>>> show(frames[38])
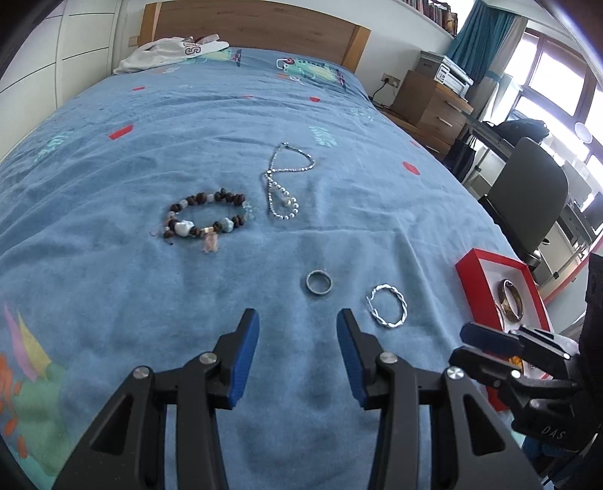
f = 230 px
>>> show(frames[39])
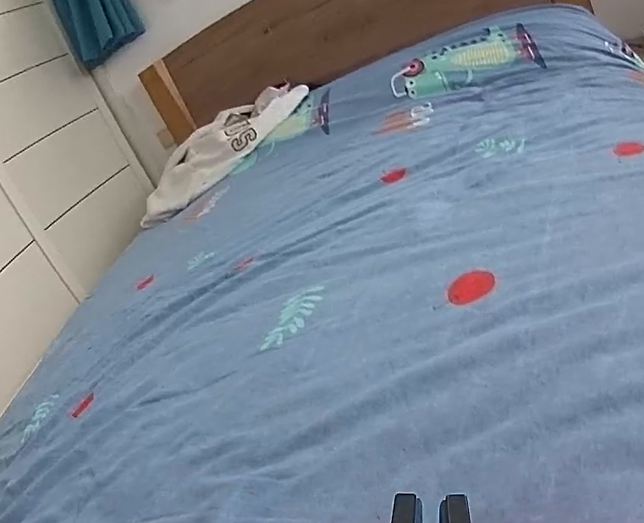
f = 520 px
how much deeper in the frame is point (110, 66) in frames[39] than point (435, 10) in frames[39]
around 48.2 cm

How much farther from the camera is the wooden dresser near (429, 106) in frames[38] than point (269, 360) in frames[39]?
70.2 cm

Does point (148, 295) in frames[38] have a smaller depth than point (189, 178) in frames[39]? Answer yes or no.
yes

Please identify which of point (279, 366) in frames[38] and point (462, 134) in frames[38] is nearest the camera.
point (279, 366) in frames[38]

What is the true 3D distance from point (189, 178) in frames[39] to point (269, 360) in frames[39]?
around 116.4 cm

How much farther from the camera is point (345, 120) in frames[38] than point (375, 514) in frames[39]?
23.5 cm

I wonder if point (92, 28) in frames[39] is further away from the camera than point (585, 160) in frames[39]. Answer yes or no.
yes

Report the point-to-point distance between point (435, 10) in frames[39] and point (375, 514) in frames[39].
around 158.5 cm

